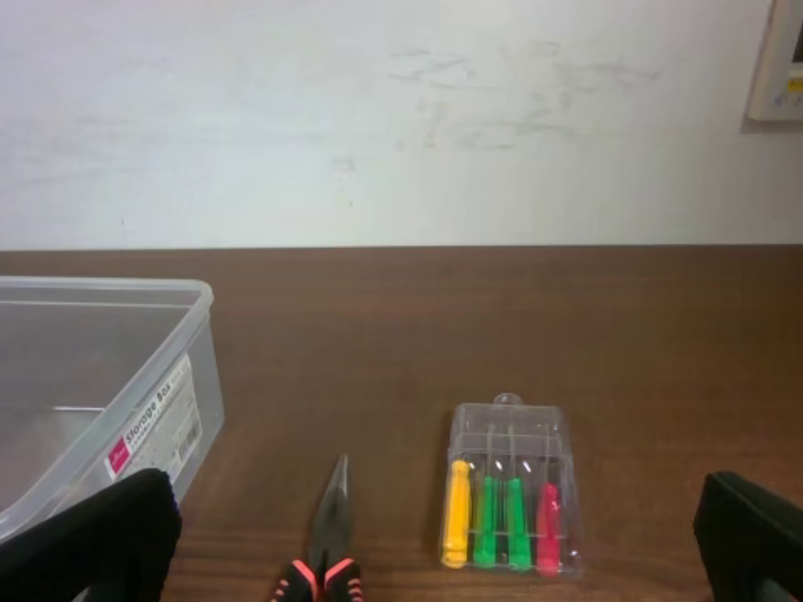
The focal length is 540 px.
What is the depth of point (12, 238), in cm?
63.4
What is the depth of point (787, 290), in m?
0.533
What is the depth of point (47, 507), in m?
0.195
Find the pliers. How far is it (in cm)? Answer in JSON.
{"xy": [327, 576], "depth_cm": 26.2}
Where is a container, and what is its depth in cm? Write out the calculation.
Pixel: (512, 510)
Edge pixels: (449, 478), (575, 489)
Size in the image = sqrt((575 - 449)^2 + (489 - 478)^2) = 126 px
Physical size: about 7.4 cm
Distance = focal length * physical size / size in the image = 540 * 7.4 / 126 = 31.7 cm
